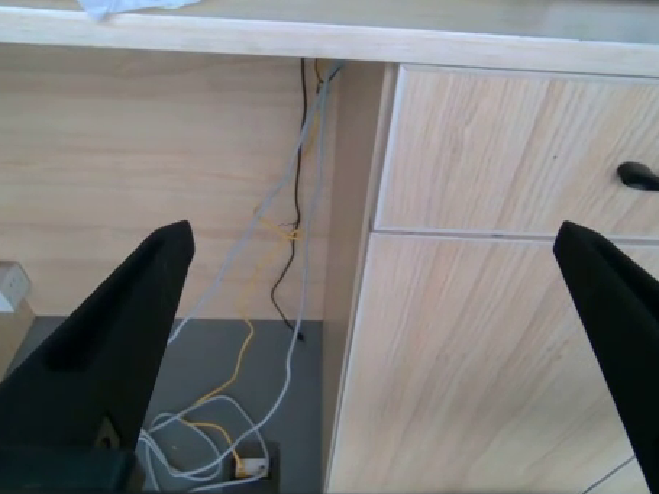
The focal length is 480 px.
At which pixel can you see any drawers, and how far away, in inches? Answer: [575, 145], 12 inches
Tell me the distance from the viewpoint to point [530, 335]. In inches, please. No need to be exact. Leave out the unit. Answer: 19
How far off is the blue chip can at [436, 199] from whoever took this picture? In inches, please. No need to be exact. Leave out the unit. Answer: not found
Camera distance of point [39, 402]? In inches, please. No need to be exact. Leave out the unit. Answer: 3
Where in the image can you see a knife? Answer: no knife visible
